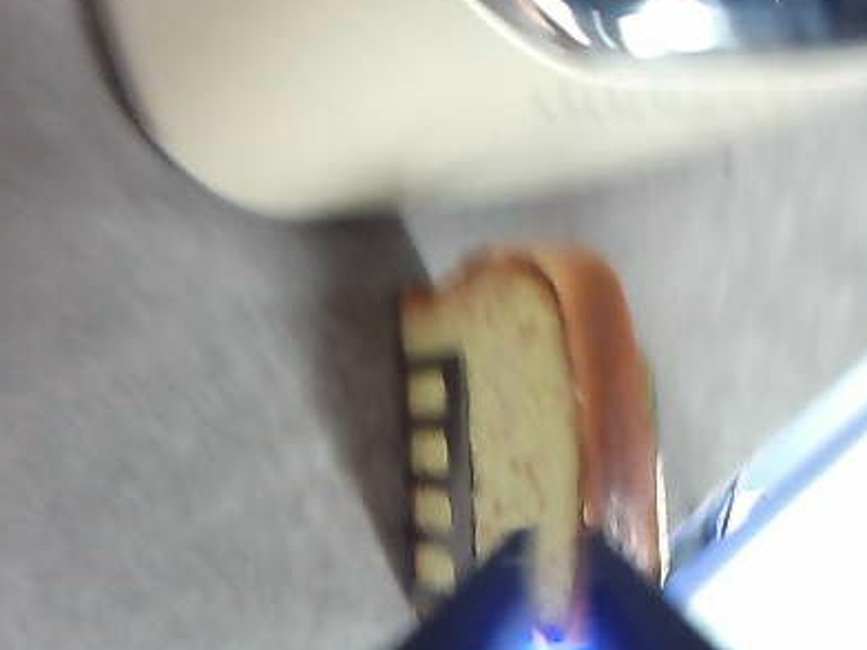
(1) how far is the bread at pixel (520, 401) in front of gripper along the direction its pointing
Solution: 0.125 m.
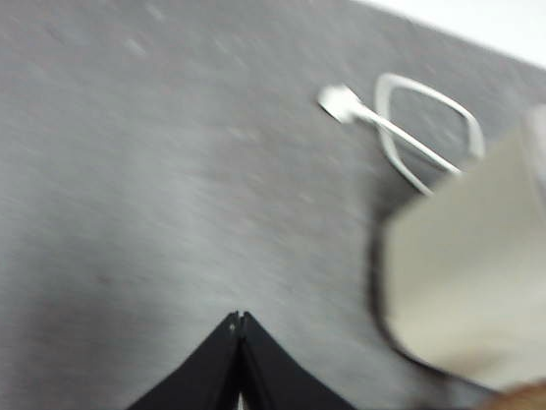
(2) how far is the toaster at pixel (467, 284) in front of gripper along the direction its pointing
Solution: 0.162 m.
